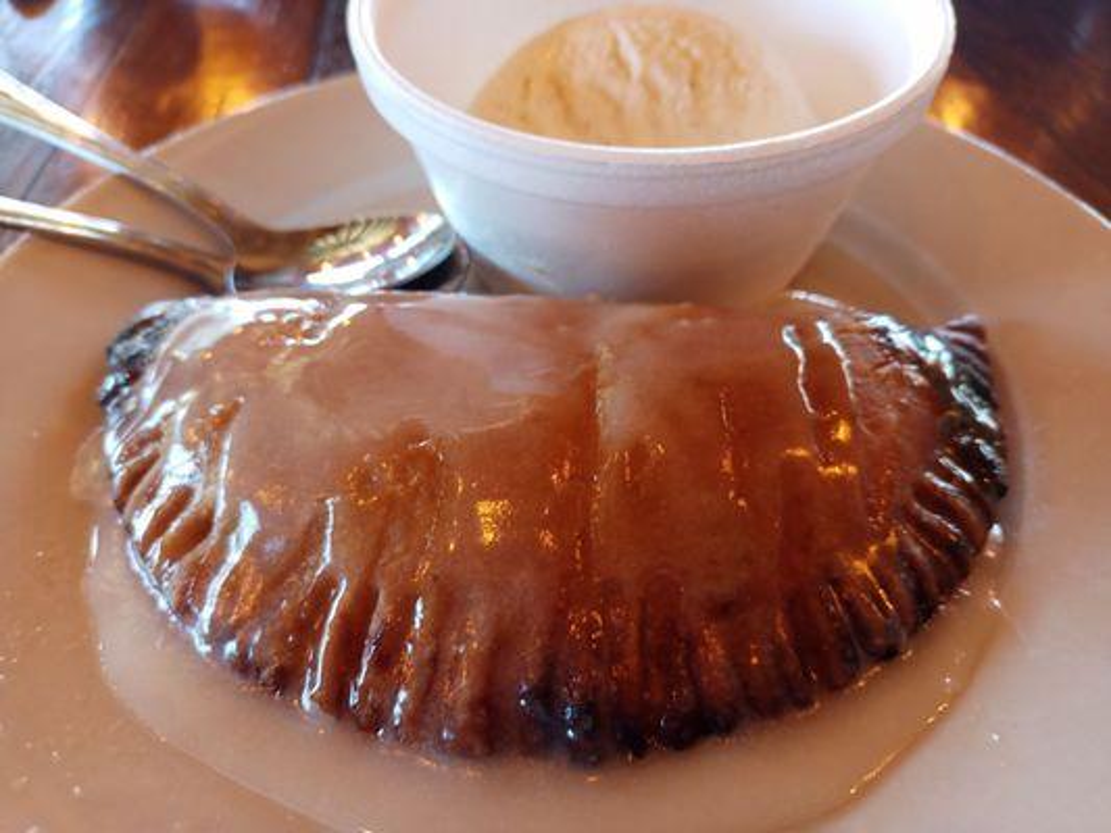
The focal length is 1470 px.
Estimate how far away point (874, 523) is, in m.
0.250
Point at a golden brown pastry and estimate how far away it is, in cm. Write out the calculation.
Position in the image: (547, 507)
Endpoints: (115, 500), (991, 513)
Size in pixels = sqrt((991 - 115)**2 + (513 - 500)**2) = 876 px
Physical size ~ 14.8 cm
Distance = focal length * physical size / size in pixels = 1470 * 14.8 / 876 = 24.8 cm
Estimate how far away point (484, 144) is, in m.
0.275
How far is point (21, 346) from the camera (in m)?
0.299
